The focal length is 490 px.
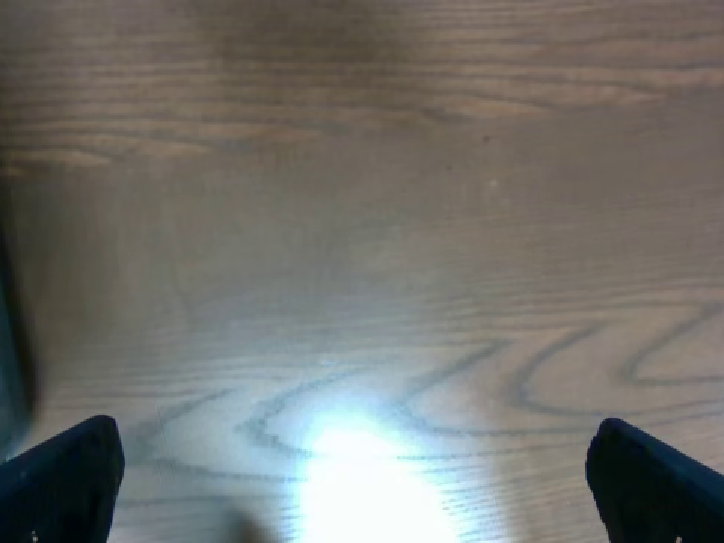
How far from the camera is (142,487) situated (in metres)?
0.363

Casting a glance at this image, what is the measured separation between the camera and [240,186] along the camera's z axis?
372mm

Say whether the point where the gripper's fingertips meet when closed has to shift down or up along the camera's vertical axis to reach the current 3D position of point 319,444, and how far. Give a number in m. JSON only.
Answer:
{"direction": "down", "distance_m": 0.100}

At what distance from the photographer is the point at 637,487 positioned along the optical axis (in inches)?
3.20

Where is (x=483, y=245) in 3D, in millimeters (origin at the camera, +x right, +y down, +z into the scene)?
(96, -21, 393)

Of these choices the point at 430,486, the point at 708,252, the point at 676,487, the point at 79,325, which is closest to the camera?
the point at 676,487

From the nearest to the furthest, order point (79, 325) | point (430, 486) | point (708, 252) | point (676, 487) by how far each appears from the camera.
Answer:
point (676, 487) < point (79, 325) < point (430, 486) < point (708, 252)

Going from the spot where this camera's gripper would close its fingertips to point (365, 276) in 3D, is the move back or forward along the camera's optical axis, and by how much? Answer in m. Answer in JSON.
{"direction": "forward", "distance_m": 0.288}

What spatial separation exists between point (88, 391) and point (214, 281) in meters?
0.124

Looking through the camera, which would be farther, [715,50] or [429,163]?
[715,50]

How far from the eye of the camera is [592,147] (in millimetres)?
404

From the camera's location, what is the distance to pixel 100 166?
1.182ft

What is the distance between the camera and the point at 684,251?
413 millimetres

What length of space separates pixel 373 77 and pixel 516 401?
0.925ft

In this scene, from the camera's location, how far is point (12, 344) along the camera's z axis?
13.79 inches

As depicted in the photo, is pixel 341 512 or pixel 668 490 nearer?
pixel 668 490

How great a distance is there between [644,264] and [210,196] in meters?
0.356

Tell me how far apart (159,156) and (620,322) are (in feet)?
1.281

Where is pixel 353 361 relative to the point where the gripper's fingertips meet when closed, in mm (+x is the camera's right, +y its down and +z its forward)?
(-4, 36, 286)

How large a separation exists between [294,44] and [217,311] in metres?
0.214

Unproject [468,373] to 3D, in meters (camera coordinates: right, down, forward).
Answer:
(0.084, 0.081, 0.392)

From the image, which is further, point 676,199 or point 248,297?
point 676,199

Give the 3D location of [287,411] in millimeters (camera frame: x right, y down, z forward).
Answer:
(-58, 107, 376)

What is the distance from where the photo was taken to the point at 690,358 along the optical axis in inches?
16.30

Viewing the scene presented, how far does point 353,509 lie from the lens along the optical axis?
38.1cm

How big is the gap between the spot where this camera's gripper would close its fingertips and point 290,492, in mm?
317

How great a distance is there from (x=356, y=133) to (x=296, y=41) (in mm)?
84
